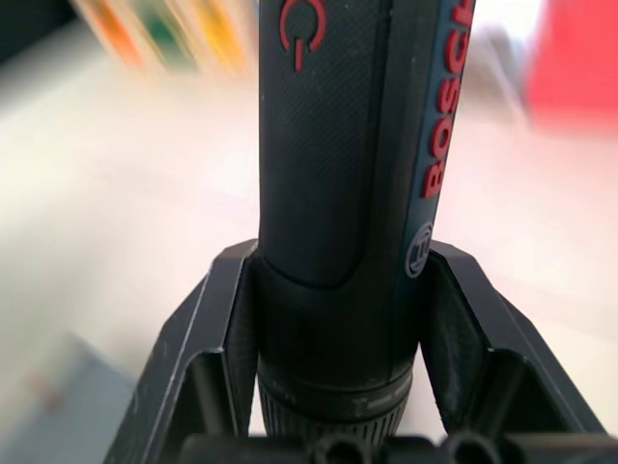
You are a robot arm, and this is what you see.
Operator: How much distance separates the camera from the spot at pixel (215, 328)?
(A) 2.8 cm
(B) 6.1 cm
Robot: (B) 6.1 cm
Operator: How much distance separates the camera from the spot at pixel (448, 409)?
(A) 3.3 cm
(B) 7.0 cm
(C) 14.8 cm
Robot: (B) 7.0 cm
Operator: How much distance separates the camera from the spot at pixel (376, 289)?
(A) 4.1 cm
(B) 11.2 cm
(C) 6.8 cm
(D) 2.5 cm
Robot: (C) 6.8 cm
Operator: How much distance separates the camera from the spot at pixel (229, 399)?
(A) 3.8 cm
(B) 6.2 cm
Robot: (B) 6.2 cm
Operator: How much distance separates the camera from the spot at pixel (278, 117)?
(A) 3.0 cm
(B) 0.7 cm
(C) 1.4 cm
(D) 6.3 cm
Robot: (D) 6.3 cm
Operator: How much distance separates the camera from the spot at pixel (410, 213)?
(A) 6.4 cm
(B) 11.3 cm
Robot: (A) 6.4 cm
